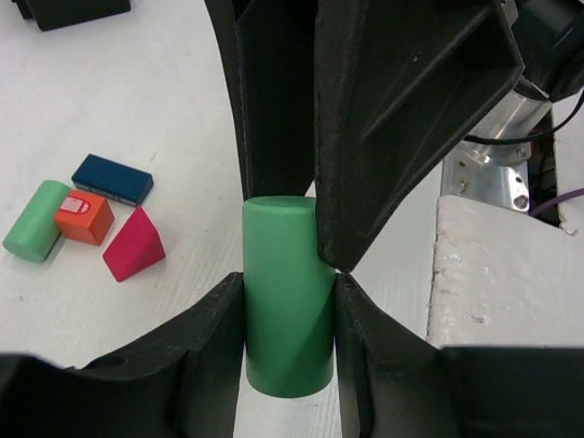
Prompt: What's the forward offset of the orange-red cube from the fingertips along the tool axis? A rough figure will do. Reply in plain English.
Response: Moving straight along its axis, the tool tip reaches the level of the orange-red cube after 14 cm.

Prompt: Give me the range from the camera to the red block at <135, 248>. A rough figure will do. Reply in plain English.
Response: The red block at <135, 248> is at a depth of 32 cm.

Prompt: From the tips of the fingers, how far forward along the approach axis is the dark blue rectangular block at <109, 178>? A rough figure will do. Reply in plain English.
Response: The approach-axis offset between the TCP and the dark blue rectangular block at <109, 178> is 20 cm.

Prompt: How far to the left or right of where the gripper is pointing is the dark blue rectangular block at <109, 178>? A rough figure will do. Reply in plain English.
Response: The side-to-side move that centers the gripper on the dark blue rectangular block at <109, 178> is 16 cm to the left.

Prompt: How big is the sideways gap from the hand to the red block at <135, 248>, and which way? A rough figure will do. Reply in plain English.
Response: The left/right displacement of the red block at <135, 248> relative to the tool tip is 12 cm to the left.

Prompt: Estimate the left/right move needed to align the gripper with the orange-red cube. A rough figure will do. Reply in plain English.
Response: I need to move sideways to line up with the orange-red cube, and the move is 16 cm to the left.

